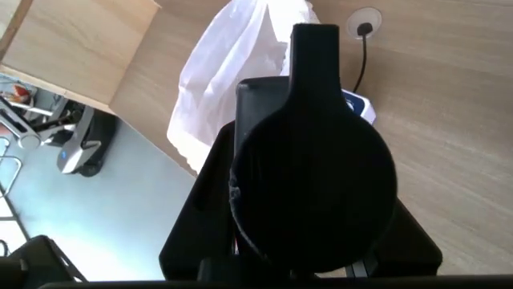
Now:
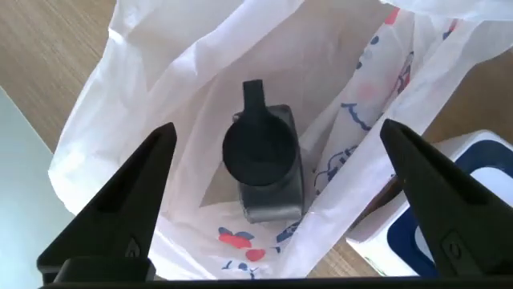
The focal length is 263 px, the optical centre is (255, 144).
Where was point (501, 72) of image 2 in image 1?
[350, 51]
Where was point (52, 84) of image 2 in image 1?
[164, 127]
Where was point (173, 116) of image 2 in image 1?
[213, 120]
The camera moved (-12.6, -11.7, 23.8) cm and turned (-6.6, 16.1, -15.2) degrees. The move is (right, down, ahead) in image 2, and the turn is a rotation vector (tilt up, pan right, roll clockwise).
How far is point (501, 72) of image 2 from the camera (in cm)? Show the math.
Same point in image 1: (350, 51)
Lens distortion: small
Corrected for the turn = (350, 51) rotated by (6.6, -16.1, 15.2) degrees = (299, 42)
Shift in x = 299 − 501 = -202 px
Pixels from centre = 299 − 255 = 44 px
Depth = (focal length × move right − pixels from centre × move ahead) ÷ shift = (263 × (-12.6) − 44 × 23.8) ÷ (-202) = (-3313.8 − 1047.2) ÷ (-202) = -4361 ÷ (-202) = 21.6 cm
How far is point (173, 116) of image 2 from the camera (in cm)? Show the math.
Same point in image 1: (213, 120)
Lens distortion: small
Corrected for the turn = (213, 120) rotated by (6.6, -16.1, 15.2) degrees = (144, 64)
Shift in y = 64 − 116 = -52 px
Pixels from centre = 64 − 144 = -80 px
Depth = (focal length × move down − pixels from centre × move ahead) ÷ shift = (263 × (-11.7) − (-80) × 23.8) ÷ (-52) = (-3077.1 − (-1904)) ÷ (-52) = -1173.1 ÷ (-52) = 22.6 cm
